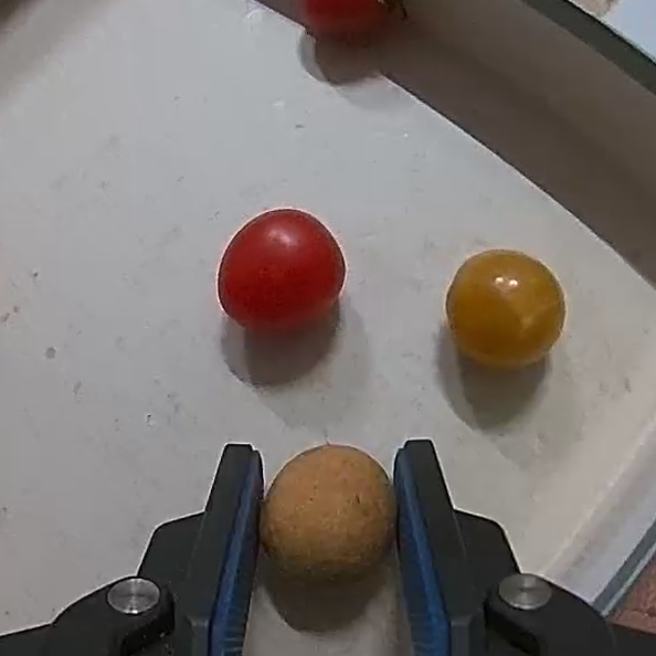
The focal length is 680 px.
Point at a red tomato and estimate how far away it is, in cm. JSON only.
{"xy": [282, 272], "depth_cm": 12.2}
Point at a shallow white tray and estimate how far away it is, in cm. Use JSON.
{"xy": [85, 82], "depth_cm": 16.0}
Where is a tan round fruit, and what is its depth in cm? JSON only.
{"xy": [330, 506], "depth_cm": 10.9}
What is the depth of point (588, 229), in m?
0.139
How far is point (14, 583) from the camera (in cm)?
12.8
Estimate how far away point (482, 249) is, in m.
0.140
